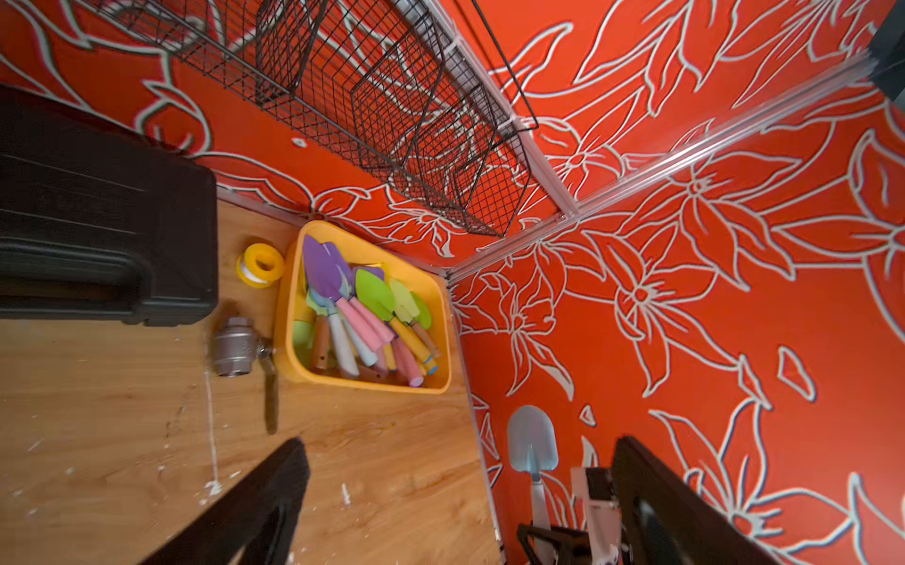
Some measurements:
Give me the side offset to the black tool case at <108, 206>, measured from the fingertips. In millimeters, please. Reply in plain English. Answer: The lateral offset of the black tool case at <108, 206> from the gripper fingertips is 349 millimeters to the left.
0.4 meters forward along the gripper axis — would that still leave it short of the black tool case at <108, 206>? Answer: no
